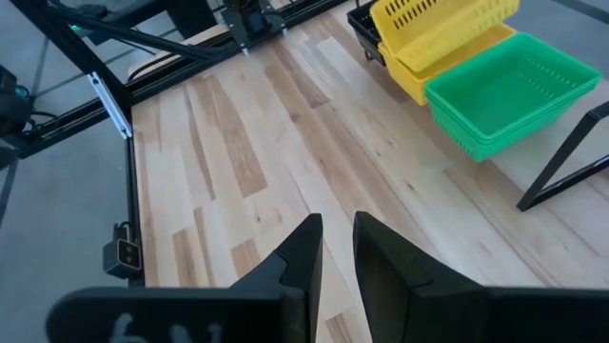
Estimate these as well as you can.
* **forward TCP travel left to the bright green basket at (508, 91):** 0.342 meters
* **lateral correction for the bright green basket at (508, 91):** right
